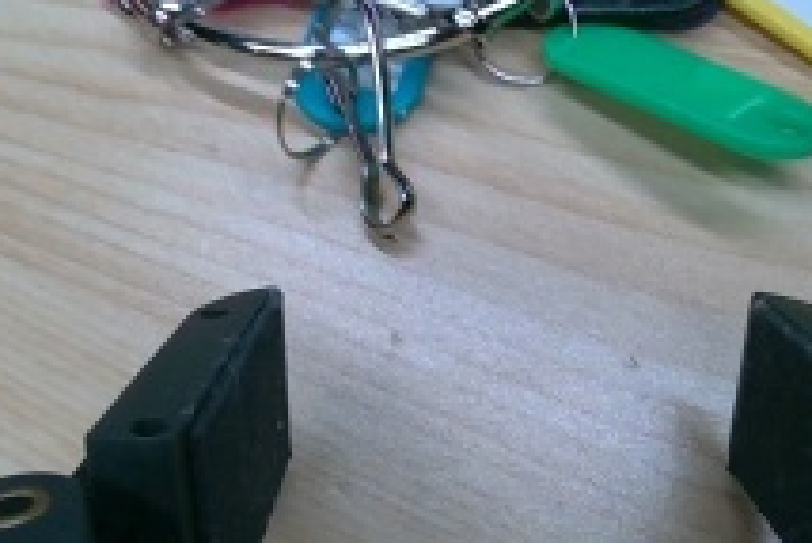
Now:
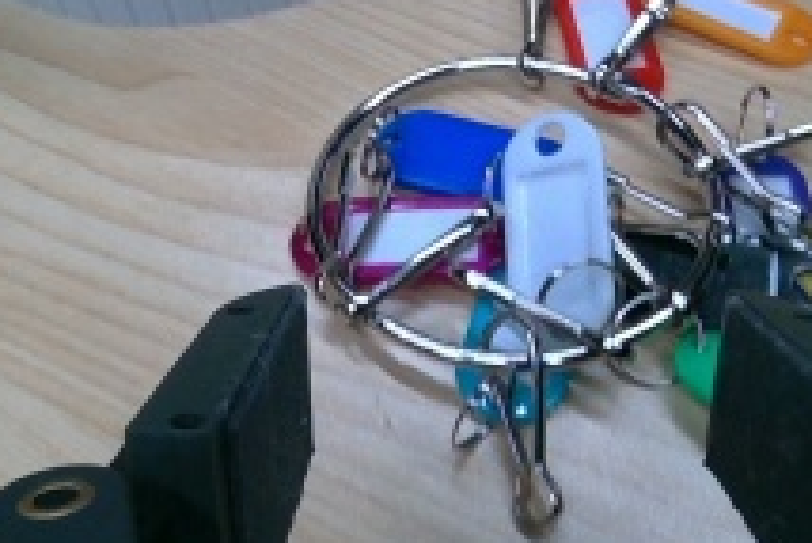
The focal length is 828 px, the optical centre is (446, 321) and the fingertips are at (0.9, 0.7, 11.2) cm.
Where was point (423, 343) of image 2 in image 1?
[244, 45]
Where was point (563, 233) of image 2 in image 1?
out of view
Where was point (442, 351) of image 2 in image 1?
[267, 50]
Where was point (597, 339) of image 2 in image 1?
[448, 15]
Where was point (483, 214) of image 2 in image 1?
out of view
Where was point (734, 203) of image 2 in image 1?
out of view
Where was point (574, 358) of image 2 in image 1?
[424, 46]
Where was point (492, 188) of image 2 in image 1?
out of view
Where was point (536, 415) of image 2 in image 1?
[383, 115]
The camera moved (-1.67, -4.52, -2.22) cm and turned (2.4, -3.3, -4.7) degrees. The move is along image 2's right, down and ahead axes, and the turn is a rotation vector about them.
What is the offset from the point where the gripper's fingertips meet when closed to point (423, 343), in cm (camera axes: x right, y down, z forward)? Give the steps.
Same point in image 1: (244, 45)
Lens distortion: small
With the camera's turn undone = (244, 45) rotated by (-2.4, 3.3, 4.7) degrees = (317, 73)
Shift in y = 73 - 343 = -270 px
Pixels from centre = 73 - 321 = -248 px
Depth = (focal length × move down - pixels from centre × move ahead) / shift = (828 × (-4.52) - (-248) × (-2.22)) / (-270) = (-3742.56 - 550.56) / (-270) = -4293.12 / (-270) = 15.9 cm
Right of the camera = (x - centre x) × depth / focal length = (423 - 446) × 15.9 / 828 = -0.4 cm
Down from the camera = (y - centre y) × depth / focal length = (343 - 321) × 15.9 / 828 = 0.4 cm
Offset = (right, down, depth) - fingertips = (-0.4, 0.4, 15.9) - (0.9, 0.7, 11.2) = (-1.3, -0.3, 4.7) cm
Would the fingertips close on that exact spot? no
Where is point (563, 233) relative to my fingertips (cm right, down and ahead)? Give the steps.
Same point in image 1: out of view, so can't triangulate
Depth by eye ≈ 16.3 cm
Right of the camera = (x - centre x) × depth / focal length = (563 - 446) × 16.3 / 828 = 2.3 cm
Down from the camera = (y - centre y) × depth / focal length = (233 - 321) × 16.3 / 828 = -1.7 cm
Offset = (right, down, depth) - fingertips = (2.3, -1.7, 16.3) - (0.9, 0.7, 11.2) = (1.4, -2.4, 5.1) cm
Would the fingertips close on that exact spot? no
